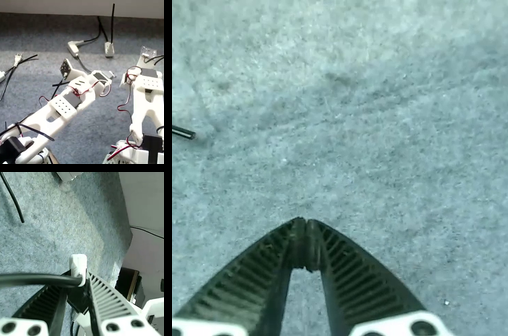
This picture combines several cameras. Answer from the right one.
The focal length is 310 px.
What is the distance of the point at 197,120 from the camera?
0.172 meters

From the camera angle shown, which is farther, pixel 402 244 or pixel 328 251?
pixel 402 244

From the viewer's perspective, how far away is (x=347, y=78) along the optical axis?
6.52 inches

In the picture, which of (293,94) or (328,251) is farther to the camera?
(293,94)

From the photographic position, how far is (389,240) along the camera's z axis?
7.03 inches

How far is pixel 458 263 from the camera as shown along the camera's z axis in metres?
0.179

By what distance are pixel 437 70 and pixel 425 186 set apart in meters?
0.061

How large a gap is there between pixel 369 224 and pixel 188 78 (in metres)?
0.128

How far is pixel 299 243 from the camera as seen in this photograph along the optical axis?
111 mm

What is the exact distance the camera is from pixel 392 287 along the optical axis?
0.301ft

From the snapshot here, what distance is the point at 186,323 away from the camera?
0.245 feet

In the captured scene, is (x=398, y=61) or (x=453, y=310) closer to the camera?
(x=398, y=61)

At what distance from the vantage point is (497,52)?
16.2 cm

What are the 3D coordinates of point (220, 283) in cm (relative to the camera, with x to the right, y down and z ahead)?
(-3.4, 3.2, 8.8)

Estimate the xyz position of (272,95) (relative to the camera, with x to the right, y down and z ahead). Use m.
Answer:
(-0.036, -0.039, 0.168)

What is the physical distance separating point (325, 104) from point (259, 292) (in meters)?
0.108

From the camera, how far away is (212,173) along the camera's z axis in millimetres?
176

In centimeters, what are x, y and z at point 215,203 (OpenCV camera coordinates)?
(-7.2, 2.0, 17.9)

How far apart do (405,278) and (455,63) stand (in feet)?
0.393

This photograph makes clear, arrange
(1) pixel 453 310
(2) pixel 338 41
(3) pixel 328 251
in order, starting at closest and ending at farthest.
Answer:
(3) pixel 328 251 → (2) pixel 338 41 → (1) pixel 453 310

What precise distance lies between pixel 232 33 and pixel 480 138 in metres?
0.141

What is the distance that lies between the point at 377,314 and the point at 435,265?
10.6cm

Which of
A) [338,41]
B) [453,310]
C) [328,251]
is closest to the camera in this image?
[328,251]
